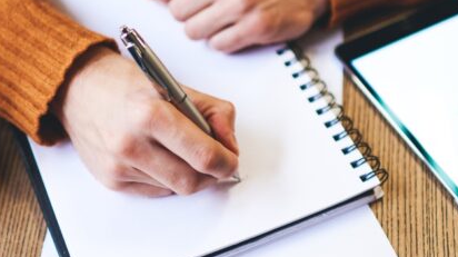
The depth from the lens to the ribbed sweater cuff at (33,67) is 45.7 centimeters.
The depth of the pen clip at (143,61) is 40.0 centimeters.
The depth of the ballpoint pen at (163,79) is 40.7 centimeters.
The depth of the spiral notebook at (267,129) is 45.0 centimeters.
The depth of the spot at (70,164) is 44.8 centimeters.
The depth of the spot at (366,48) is 49.1 centimeters.
